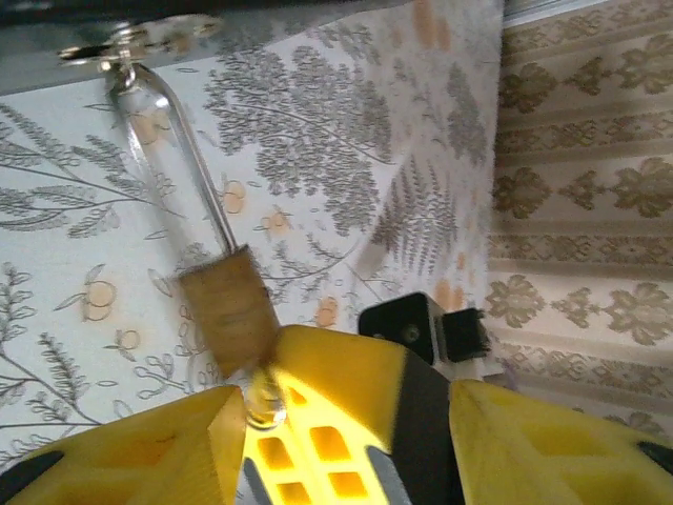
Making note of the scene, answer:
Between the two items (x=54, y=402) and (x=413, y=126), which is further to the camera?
(x=413, y=126)

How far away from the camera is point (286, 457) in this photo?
0.111 m

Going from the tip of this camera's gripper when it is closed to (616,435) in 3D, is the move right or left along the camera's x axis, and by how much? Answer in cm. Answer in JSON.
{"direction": "right", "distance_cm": 4.3}

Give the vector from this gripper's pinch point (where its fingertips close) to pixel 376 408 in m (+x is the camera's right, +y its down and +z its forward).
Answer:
(0.007, 0.004, 0.007)

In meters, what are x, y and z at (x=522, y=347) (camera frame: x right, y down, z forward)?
(0.231, 0.120, 0.518)

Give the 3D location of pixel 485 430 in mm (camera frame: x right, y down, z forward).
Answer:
(25, 31, 71)

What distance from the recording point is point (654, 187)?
0.454 meters

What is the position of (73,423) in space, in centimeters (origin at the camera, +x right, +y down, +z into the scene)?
(-8.8, 5.6, 13.4)

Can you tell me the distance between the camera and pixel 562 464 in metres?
0.058

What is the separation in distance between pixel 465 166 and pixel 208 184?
1.039ft

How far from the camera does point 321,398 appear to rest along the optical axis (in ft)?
0.330

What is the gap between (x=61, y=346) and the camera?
13.1 centimetres

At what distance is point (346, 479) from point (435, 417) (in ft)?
0.106

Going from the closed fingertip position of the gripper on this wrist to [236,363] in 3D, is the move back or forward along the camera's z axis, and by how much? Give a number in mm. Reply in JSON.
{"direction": "forward", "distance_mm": 18}

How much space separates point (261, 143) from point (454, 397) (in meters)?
0.150

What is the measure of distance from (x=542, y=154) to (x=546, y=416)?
531mm

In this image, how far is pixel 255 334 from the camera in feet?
0.374

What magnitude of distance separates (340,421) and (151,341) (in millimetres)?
91

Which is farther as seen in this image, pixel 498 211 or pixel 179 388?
pixel 498 211

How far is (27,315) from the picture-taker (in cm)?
12.3

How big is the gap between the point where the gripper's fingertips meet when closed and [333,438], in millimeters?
18

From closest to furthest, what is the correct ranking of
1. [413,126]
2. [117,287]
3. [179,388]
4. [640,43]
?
[117,287], [179,388], [413,126], [640,43]

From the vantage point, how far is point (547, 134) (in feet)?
1.723

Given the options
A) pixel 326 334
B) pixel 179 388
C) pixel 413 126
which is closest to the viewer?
pixel 326 334

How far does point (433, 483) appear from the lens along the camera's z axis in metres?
0.105

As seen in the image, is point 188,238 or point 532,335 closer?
point 188,238

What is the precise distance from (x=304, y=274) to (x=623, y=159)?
0.446 m
